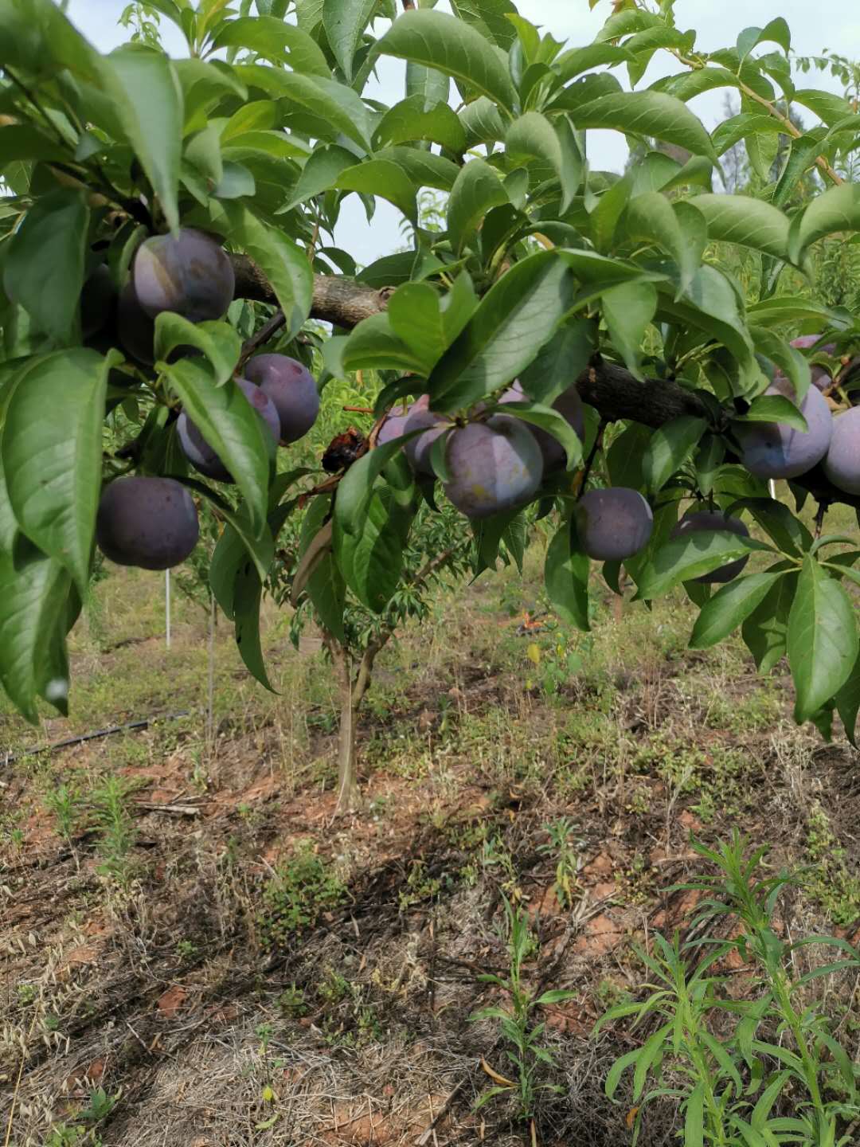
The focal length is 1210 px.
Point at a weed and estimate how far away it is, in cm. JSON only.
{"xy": [520, 1018], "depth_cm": 190.4}
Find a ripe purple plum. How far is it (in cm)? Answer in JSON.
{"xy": [147, 523], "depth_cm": 58.2}
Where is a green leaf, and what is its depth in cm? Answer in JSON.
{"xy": [150, 117], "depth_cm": 45.9}
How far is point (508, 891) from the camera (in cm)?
249.2
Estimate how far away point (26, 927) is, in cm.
253.0
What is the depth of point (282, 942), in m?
2.40
